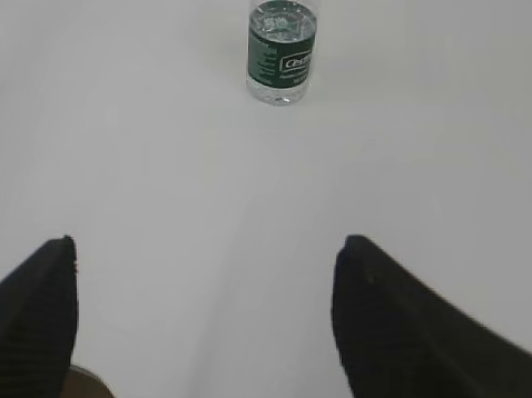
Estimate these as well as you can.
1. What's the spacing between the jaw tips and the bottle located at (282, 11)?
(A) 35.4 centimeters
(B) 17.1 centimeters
(A)
